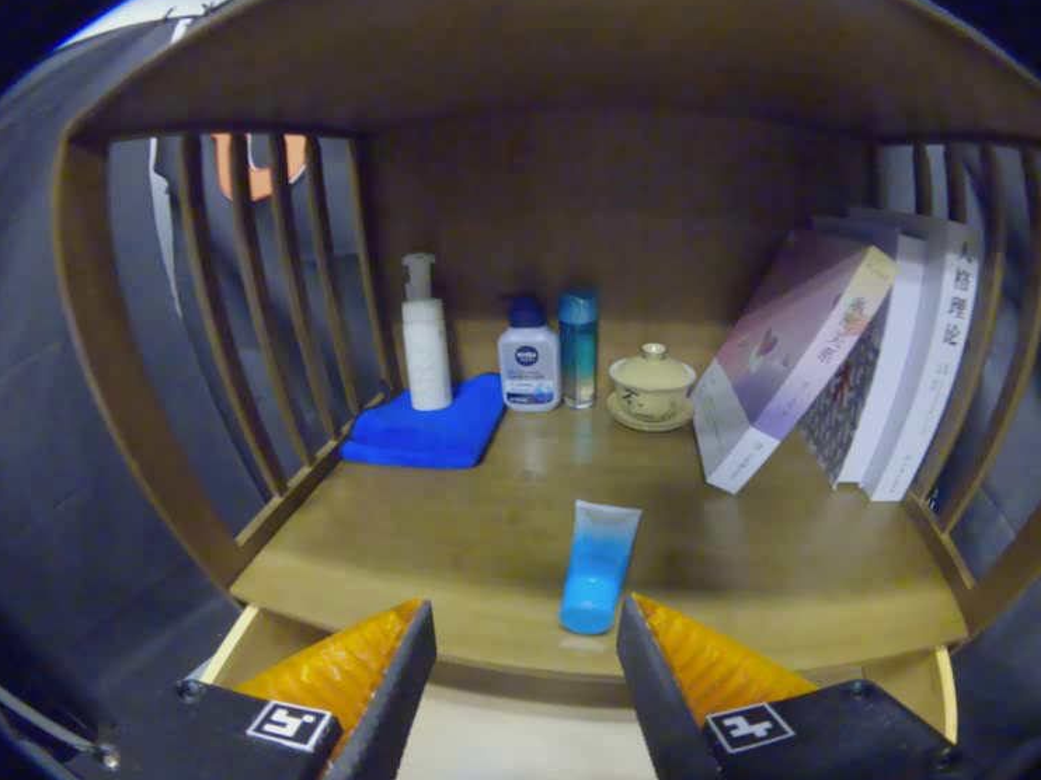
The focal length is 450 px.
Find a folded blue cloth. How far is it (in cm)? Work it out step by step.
Location: (428, 434)
Opposite edges: (341, 451), (500, 415)
Apparent span = sqrt((500 - 341)**2 + (451 - 415)**2) = 163 px
Real span ~ 15.6 cm
Depth = focal length * real span / apparent span = 450 * 15.6 / 163 = 43.1 cm
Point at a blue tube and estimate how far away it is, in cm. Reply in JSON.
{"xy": [596, 568], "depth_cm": 23.7}
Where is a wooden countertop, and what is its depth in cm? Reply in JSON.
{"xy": [467, 547], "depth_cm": 29.4}
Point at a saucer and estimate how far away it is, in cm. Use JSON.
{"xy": [671, 422], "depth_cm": 40.5}
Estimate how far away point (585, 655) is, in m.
0.212
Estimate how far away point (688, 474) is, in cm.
35.1
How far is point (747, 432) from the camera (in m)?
0.302
